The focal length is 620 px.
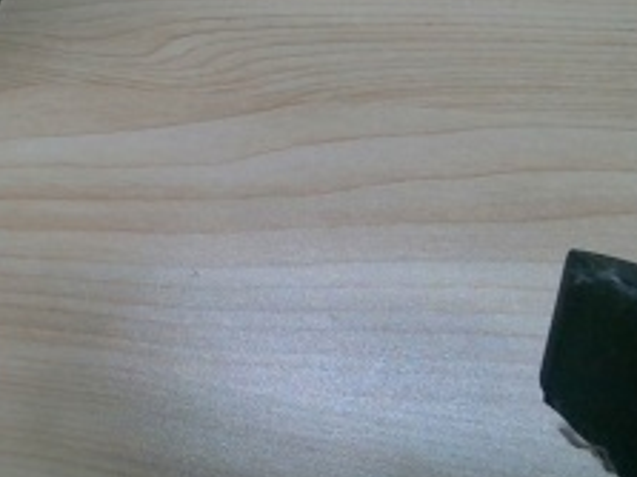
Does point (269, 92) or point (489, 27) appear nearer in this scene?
point (269, 92)

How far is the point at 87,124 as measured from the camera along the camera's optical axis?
0.169 m

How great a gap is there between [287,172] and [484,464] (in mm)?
82

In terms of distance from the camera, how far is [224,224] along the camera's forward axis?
153mm

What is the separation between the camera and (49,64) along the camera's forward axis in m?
0.182

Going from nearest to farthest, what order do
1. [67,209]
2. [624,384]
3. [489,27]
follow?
[624,384] → [67,209] → [489,27]

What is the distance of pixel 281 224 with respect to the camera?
155 millimetres

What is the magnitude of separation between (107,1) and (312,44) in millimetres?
71

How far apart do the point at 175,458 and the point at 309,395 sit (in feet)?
0.100

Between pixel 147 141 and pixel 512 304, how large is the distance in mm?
101

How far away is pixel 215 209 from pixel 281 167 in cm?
2.2

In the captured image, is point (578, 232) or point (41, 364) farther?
point (578, 232)

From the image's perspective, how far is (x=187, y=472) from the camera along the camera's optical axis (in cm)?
11.8

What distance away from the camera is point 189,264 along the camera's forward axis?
0.478ft

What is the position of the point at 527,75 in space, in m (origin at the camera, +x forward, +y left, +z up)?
(0.192, -0.058, 0.047)

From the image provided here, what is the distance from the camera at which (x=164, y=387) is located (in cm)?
12.8

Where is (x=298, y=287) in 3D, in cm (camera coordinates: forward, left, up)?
(14.5, 0.5, -1.1)

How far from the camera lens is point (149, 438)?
12.1cm

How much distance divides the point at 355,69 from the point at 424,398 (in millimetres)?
101

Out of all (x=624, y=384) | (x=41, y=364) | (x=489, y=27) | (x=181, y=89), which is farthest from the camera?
(x=489, y=27)

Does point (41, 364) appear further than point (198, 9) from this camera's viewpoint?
No

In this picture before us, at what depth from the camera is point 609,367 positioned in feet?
0.280

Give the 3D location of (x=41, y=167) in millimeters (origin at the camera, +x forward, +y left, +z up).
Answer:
(159, 75, 20)
